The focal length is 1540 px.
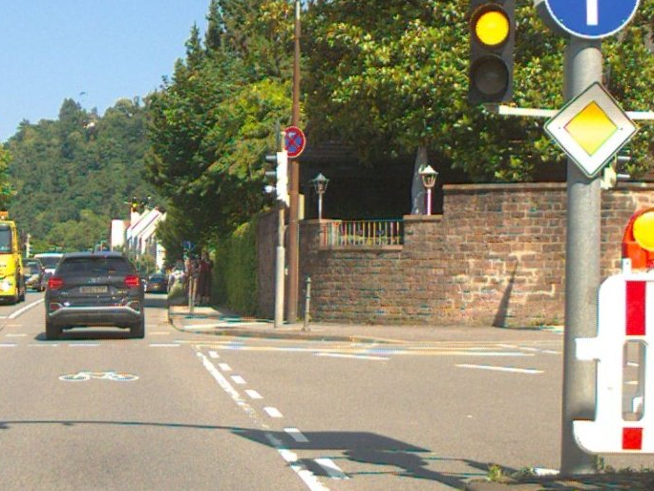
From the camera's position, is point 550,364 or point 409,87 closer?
point 550,364

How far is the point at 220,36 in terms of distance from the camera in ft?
182

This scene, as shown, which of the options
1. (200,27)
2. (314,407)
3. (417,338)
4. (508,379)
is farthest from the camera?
(200,27)

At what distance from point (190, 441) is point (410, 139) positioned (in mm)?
18746

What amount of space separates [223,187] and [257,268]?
22.6 ft

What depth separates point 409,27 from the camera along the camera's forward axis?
33.8 m

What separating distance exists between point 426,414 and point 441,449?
8.42 feet

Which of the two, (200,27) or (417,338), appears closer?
(417,338)

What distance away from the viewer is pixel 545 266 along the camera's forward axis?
2865 centimetres

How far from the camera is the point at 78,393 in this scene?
1625 centimetres

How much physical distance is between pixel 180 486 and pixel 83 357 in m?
11.4

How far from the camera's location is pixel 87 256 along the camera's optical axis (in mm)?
26622

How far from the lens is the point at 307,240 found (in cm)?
3190

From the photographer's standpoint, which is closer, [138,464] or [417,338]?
[138,464]

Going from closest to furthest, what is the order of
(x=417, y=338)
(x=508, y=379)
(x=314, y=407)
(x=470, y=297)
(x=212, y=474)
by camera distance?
(x=212, y=474) → (x=314, y=407) → (x=508, y=379) → (x=417, y=338) → (x=470, y=297)

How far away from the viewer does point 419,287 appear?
96.7ft

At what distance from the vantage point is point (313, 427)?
13551 millimetres

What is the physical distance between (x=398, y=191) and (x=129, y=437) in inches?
1077

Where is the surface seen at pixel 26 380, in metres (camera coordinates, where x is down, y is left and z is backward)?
(1.49, 3.46, -17.56)

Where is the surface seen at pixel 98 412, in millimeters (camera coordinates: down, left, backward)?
(1503, 2158, -14467)

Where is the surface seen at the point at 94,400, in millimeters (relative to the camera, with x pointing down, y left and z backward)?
(1494, 2331, -15402)

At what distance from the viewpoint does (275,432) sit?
42.8ft

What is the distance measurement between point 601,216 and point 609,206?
8.67 feet
